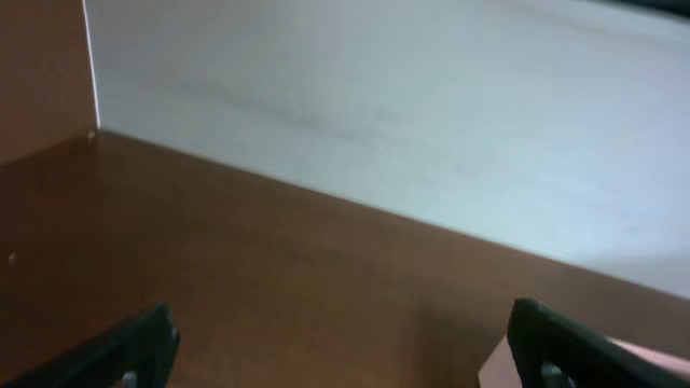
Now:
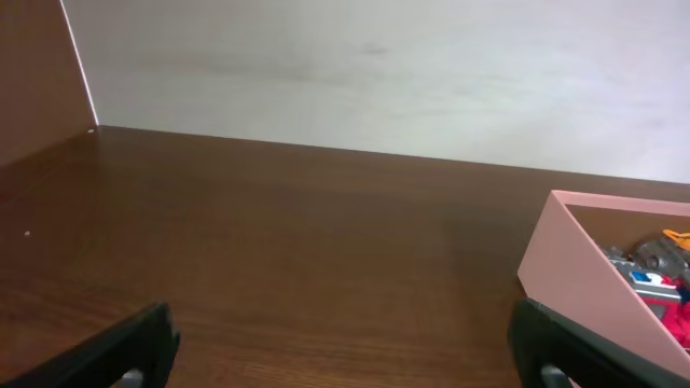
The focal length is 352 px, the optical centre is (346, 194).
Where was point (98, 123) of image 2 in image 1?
[100, 126]
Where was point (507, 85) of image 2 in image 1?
[502, 170]
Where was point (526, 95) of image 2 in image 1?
[518, 183]
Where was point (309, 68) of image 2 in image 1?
[318, 118]
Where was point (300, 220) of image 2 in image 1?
[282, 278]
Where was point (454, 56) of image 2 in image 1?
[457, 135]
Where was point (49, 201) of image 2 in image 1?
[38, 217]
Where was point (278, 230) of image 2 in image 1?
[260, 287]
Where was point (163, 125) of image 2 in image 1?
[164, 141]
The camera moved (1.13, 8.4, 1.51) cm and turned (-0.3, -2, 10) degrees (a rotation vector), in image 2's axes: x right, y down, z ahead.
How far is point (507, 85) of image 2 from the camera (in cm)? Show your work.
Same point in image 1: (502, 170)
Lens distortion: small
Without the rotation = (502, 170) rotated by (0.3, 2, -10) degrees = (510, 140)
Shift in y = 140 - 85 = 55 px
Pixels from centre = 140 - 194 = -54 px
Depth = (focal length * move down - pixels from centre * move ahead) / shift = (352 * 8.4 - (-54) * 1.51) / 55 = (2956.8 - (-81.54)) / 55 = 3038.34 / 55 = 55.2 cm
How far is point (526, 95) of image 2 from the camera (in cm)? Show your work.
Same point in image 1: (518, 183)
Lens distortion: small
Without the rotation = (518, 183) rotated by (0.3, 2, -10) degrees = (529, 150)
Shift in y = 150 - 95 = 55 px
Pixels from centre = 150 - 194 = -44 px
Depth = (focal length * move down - pixels from centre * move ahead) / shift = (352 * 8.4 - (-44) * 1.51) / 55 = (2956.8 - (-66.44)) / 55 = 3023.24 / 55 = 55.0 cm
